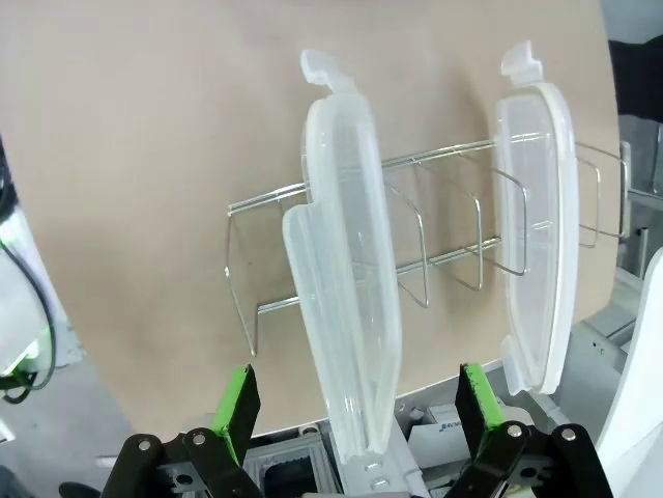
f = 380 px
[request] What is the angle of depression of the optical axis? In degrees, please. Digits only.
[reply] 69
